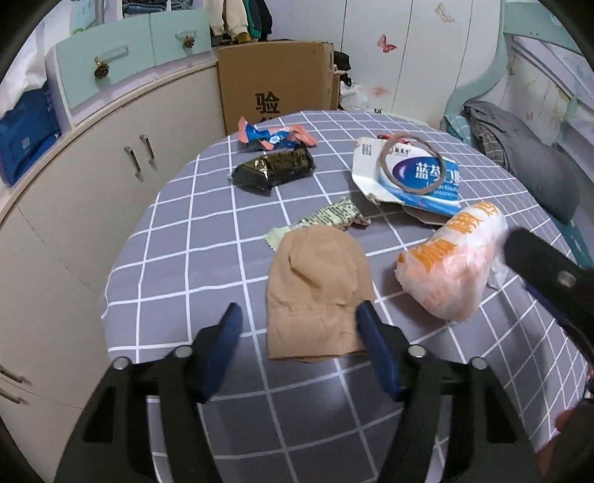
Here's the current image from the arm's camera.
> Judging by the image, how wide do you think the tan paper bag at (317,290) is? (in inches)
2.5 in or so.
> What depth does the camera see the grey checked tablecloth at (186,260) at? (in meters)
It's roughly 0.145 m from the lens.
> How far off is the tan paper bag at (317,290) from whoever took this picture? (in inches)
The tan paper bag at (317,290) sits about 4.7 in away.
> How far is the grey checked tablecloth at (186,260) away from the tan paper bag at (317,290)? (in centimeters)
Just about 9.3 cm.
